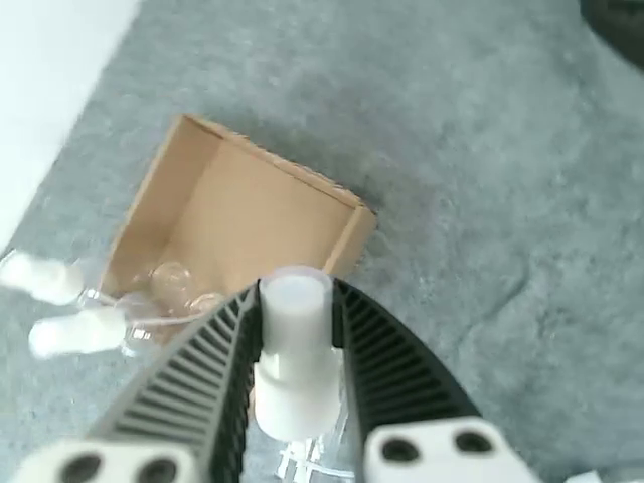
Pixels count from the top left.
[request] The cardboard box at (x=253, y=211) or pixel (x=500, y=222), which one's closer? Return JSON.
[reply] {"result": "pixel (x=500, y=222)"}
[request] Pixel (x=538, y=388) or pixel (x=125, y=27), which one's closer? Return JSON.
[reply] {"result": "pixel (x=538, y=388)"}
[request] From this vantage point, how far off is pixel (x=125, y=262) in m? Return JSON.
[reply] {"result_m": 0.358}
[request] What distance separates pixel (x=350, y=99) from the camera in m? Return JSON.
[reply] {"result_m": 0.327}
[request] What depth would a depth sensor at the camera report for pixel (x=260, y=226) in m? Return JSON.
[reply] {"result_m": 0.353}
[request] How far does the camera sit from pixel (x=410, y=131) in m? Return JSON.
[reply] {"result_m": 0.314}
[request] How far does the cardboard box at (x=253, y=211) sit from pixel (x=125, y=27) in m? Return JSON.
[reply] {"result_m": 0.206}
